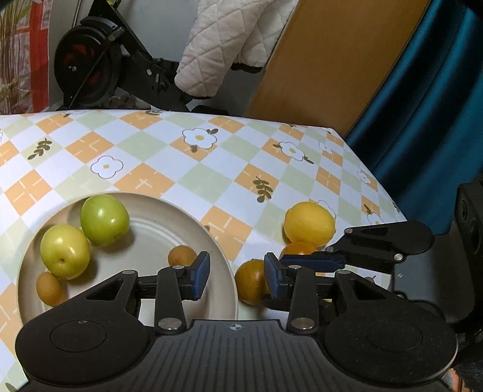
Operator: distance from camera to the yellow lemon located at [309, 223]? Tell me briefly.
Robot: Depth: 24.4 cm.
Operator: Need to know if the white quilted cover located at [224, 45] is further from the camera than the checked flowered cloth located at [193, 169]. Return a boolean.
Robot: True
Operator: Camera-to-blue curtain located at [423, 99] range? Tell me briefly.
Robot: 42.8 cm, roughly.
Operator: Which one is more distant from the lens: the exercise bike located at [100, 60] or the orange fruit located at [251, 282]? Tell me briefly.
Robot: That's the exercise bike.
